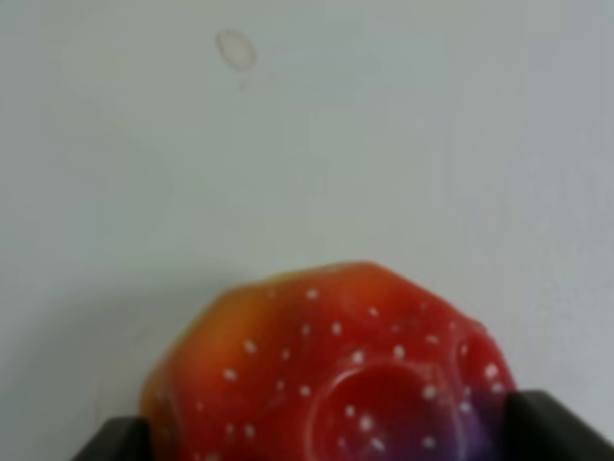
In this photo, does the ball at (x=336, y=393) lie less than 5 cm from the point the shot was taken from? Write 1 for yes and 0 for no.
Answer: 0
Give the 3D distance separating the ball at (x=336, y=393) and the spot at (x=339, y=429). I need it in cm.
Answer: 0.5 cm
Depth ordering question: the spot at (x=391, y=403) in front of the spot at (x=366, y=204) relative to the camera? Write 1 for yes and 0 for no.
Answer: 1
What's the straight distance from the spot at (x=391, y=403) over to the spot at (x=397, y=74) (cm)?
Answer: 9.3 cm
